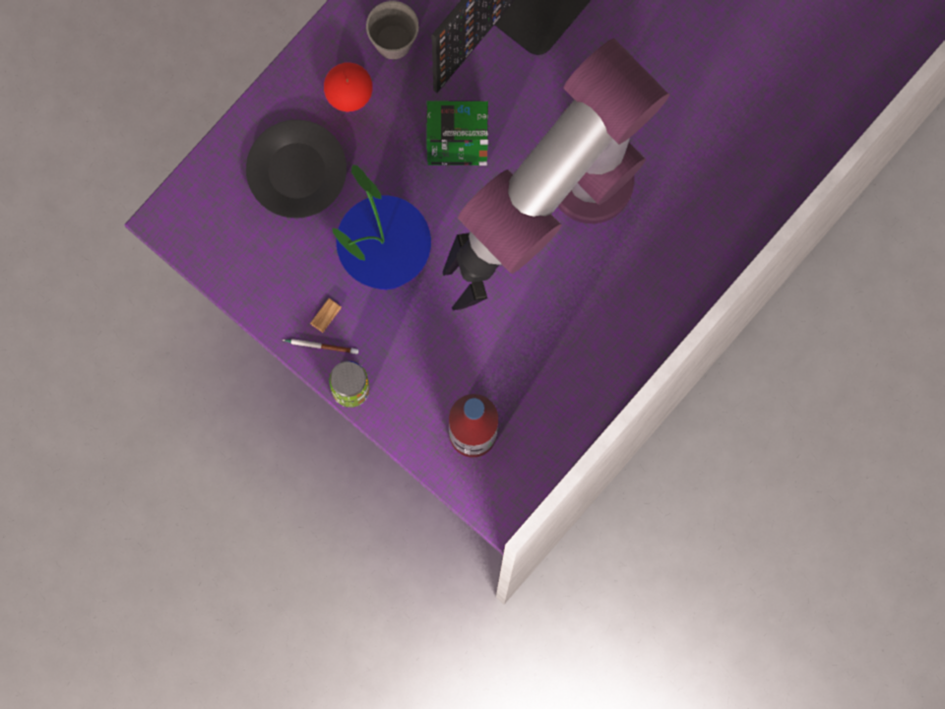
**the depth at the pen at (323, 346) in m? Roughly is fine.**
4.8 m

**Please report the distance between the lens and the jar at (349, 384). (Unit: m) Roughly is fine.**
4.7 m

**Distance of pixel (64, 369) from the lens in m? Roughly is fine.**
5.6 m

**Depth estimate for pixel (466, 296), please. (Unit: m) Roughly is fine.**
4.6 m

